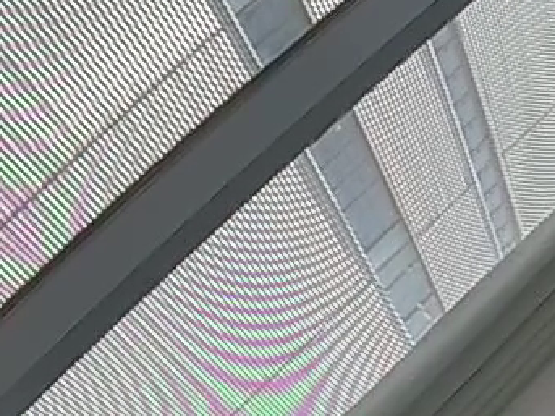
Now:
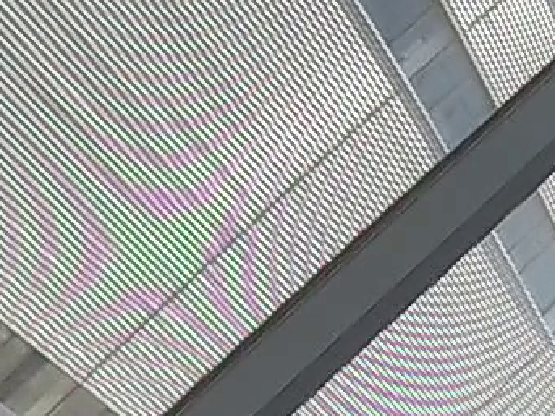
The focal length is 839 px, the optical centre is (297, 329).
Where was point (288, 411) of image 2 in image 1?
[108, 328]
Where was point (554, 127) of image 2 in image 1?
[369, 45]
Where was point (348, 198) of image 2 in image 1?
[170, 102]
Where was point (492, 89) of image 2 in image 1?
[312, 13]
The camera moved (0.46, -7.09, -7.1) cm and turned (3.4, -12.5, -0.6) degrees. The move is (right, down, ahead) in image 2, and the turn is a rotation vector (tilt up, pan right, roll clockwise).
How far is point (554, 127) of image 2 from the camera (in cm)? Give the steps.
Match in image 1: (369, 45)
Lens distortion: too large to triangulate
Depth ≈ 154.2 cm
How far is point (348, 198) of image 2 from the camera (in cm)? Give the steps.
Match in image 1: (170, 102)
Lens distortion: too large to triangulate
Depth ≈ 155.2 cm
